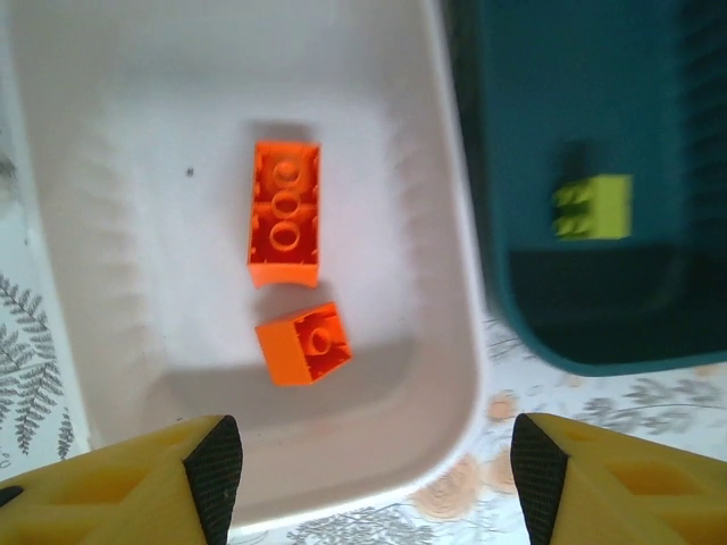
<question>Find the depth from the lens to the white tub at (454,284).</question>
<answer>~19cm</answer>
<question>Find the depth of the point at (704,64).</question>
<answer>~25cm</answer>
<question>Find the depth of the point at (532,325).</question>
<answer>~25cm</answer>
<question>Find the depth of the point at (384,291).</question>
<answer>~24cm</answer>
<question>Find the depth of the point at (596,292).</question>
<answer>~26cm</answer>
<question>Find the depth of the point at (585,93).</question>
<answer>~26cm</answer>
